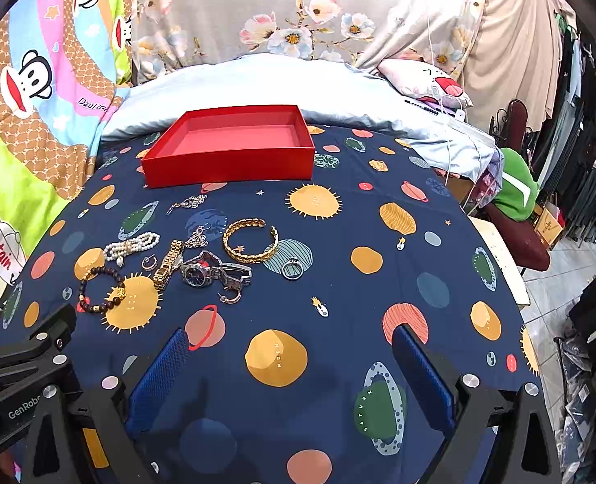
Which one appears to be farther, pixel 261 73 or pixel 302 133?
pixel 261 73

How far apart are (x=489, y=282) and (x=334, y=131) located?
16.40 inches

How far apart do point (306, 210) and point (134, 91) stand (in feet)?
3.209

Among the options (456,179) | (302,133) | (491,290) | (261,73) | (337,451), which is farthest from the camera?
(261,73)

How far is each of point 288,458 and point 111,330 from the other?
183 millimetres

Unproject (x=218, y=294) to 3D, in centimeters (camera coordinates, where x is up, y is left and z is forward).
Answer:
(-4.6, 7.1, 21.2)

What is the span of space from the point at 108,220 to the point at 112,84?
0.694m

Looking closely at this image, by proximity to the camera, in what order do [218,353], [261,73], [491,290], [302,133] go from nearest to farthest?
1. [218,353]
2. [491,290]
3. [302,133]
4. [261,73]

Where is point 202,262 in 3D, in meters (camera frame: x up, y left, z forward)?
(-0.020, 0.094, 0.234)

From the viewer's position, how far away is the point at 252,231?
271 millimetres

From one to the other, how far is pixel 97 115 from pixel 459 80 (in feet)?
5.055

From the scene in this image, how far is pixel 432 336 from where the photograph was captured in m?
0.192

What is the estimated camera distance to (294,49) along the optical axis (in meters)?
1.003

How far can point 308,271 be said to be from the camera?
237mm

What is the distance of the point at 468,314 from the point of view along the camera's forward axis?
0.209 metres

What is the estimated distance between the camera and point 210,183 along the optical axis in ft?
1.081

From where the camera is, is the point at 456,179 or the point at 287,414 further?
the point at 456,179

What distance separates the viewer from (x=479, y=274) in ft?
0.817

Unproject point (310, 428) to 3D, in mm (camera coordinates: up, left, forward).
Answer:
(-127, -10, 139)

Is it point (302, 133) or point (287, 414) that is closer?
point (287, 414)

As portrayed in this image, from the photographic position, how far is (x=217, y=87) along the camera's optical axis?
0.671m

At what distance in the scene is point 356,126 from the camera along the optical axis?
1.801ft

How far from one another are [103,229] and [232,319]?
0.226 meters
